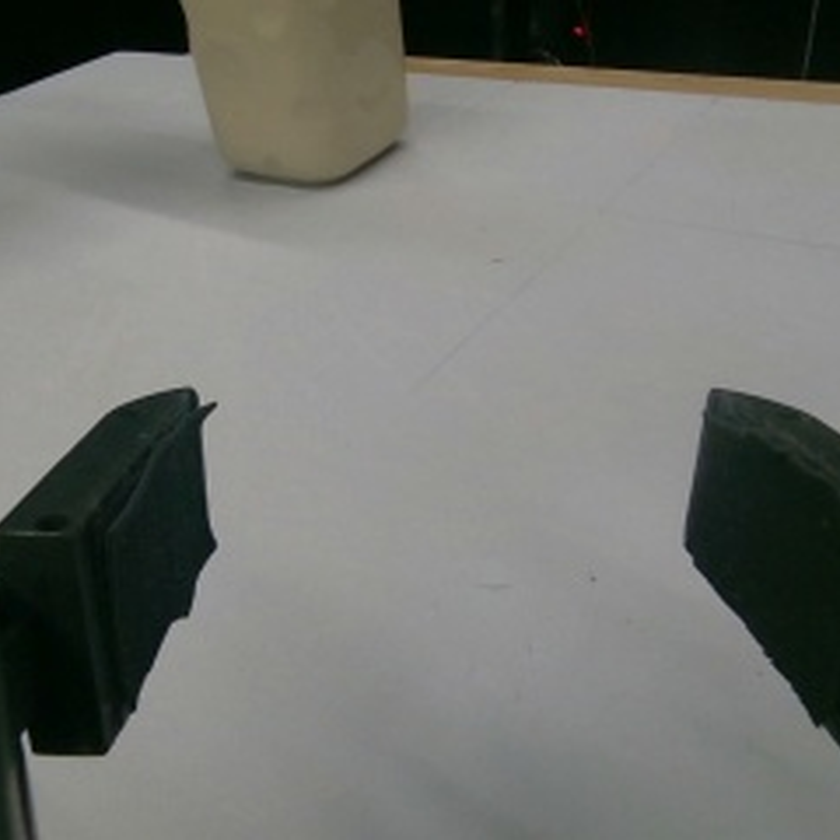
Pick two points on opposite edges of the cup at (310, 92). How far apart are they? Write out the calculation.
Actual size ≈ 9.4 cm
Edge pixels: (204, 92), (404, 92)
Apparent size = 404 - 204 = 200 px
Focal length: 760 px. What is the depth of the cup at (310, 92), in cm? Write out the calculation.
Distance from the camera = focal length · actual size / apparent size = 760 · 9.4 / 200 = 35.7 cm
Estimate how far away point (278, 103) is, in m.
0.335
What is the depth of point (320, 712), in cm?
15.3
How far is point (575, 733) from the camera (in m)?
0.144
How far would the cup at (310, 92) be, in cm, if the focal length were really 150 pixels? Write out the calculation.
Distance from the camera = focal length · actual size / apparent size = 150 · 9.4 / 200 = 7.0 cm
